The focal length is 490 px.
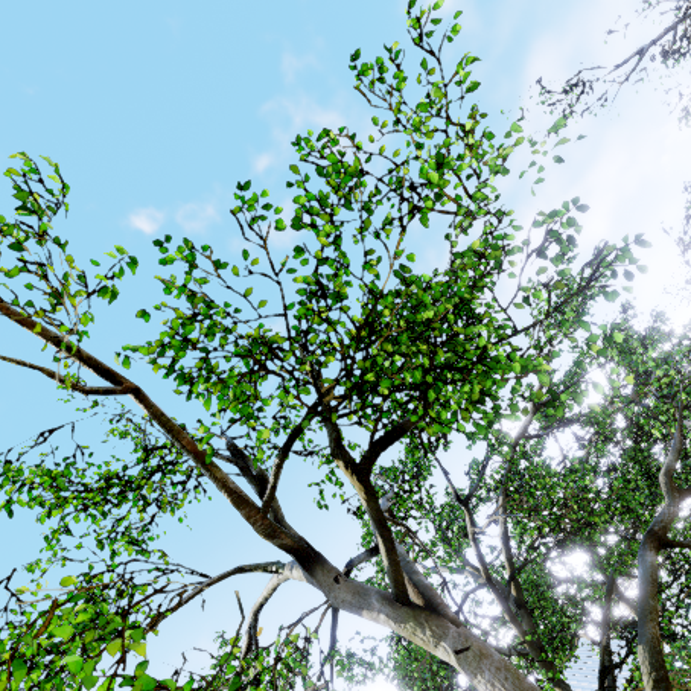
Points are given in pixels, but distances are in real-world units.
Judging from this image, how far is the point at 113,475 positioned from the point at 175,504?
157cm

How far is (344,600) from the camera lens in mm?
5934

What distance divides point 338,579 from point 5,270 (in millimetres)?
5064

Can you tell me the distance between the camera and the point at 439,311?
4.99 metres

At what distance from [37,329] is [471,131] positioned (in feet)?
16.6

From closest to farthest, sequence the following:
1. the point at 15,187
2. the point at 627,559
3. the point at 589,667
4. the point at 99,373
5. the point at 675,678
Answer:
the point at 15,187 → the point at 99,373 → the point at 675,678 → the point at 627,559 → the point at 589,667

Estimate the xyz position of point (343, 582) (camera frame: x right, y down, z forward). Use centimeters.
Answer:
(-5, 289, 616)

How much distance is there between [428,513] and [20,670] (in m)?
13.6

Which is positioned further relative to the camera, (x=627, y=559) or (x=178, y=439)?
(x=627, y=559)

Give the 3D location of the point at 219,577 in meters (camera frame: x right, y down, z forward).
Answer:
(-2.13, 3.86, 8.25)

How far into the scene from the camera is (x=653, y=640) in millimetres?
5259

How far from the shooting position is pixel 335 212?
194 inches

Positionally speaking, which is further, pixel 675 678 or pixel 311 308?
pixel 675 678

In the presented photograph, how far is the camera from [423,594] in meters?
5.76

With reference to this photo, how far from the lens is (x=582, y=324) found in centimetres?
522

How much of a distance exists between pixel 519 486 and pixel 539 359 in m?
13.9

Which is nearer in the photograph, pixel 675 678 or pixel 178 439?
pixel 178 439

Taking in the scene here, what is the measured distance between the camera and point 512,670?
4.83 meters

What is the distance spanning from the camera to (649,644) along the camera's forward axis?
17.1 ft

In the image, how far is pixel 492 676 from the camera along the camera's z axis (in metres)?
4.75

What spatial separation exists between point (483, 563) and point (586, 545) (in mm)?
3263

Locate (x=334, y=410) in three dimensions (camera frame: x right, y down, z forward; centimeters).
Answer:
(-17, 80, 625)

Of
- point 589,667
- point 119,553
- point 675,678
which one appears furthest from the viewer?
point 589,667
